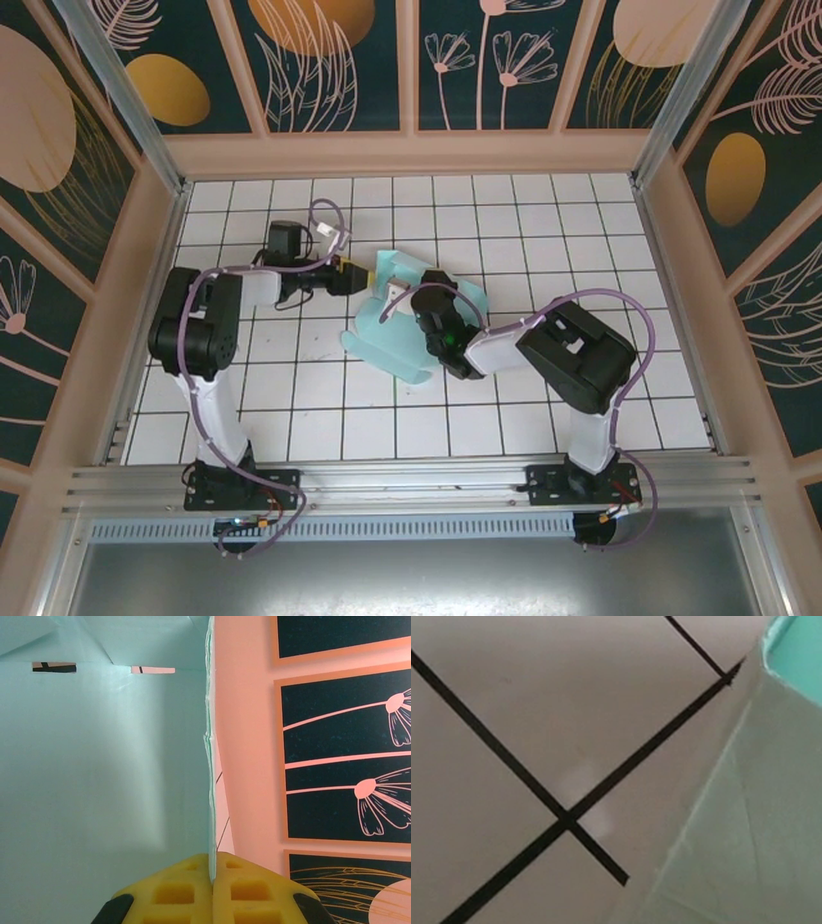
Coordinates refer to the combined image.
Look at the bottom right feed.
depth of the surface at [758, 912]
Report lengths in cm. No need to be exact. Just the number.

9

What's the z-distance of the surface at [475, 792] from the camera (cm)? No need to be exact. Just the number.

17

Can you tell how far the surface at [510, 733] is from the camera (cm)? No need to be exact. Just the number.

18

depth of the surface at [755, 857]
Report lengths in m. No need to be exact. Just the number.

0.09

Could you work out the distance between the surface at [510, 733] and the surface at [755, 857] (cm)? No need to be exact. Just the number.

11

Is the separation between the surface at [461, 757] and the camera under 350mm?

yep

